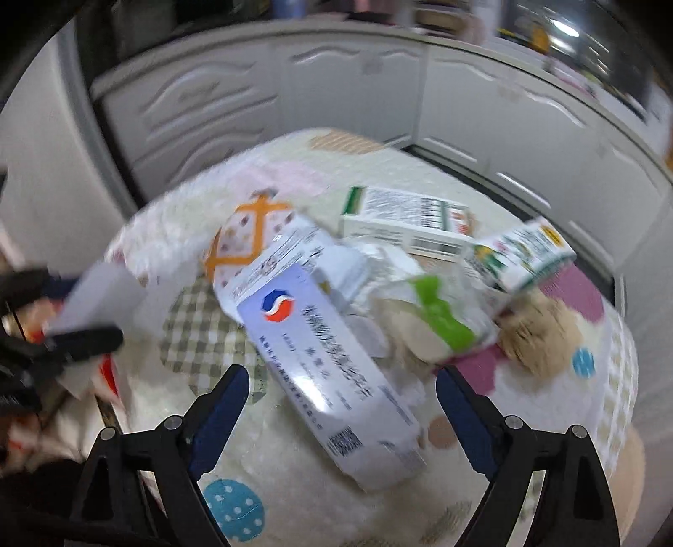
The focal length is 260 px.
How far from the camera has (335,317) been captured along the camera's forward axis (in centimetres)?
12.0

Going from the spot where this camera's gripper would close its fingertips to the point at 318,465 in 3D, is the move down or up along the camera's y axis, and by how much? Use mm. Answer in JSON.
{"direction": "down", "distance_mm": 52}

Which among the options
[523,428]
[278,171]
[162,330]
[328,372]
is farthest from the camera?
[278,171]

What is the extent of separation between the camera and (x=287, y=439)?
0.126 metres

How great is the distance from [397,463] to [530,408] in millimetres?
103

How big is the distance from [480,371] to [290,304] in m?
0.124

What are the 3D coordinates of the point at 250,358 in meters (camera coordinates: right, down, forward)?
(-0.055, 0.037, 0.153)

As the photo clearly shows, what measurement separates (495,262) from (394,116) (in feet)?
4.040

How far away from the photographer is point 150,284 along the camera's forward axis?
0.190 metres

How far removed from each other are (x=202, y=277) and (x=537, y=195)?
1422 millimetres

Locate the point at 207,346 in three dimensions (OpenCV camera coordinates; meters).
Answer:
(-0.088, 0.032, 0.157)

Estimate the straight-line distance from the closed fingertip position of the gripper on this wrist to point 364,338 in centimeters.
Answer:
2.0

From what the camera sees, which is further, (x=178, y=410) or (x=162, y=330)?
(x=162, y=330)

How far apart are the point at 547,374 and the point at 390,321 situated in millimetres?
113

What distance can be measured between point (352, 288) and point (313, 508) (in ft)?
0.408

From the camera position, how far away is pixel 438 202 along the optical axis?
0.192 metres

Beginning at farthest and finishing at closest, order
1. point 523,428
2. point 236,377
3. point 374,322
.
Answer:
point 374,322, point 236,377, point 523,428

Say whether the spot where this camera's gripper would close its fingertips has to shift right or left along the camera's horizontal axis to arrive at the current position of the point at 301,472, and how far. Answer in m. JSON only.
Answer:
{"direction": "left", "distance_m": 0.021}

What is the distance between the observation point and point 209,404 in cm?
7.4

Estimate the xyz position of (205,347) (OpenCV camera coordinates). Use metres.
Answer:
(-0.089, 0.033, 0.156)

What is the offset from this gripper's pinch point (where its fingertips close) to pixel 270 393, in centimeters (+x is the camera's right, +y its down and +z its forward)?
(-4.1, 1.8, 1.1)

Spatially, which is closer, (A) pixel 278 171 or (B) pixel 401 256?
(B) pixel 401 256

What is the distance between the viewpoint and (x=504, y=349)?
0.146 metres

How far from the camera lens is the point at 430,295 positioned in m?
0.133

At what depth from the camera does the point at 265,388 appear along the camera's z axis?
0.466 ft

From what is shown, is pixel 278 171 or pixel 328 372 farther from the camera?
pixel 278 171

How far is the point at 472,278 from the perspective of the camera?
5.66 inches
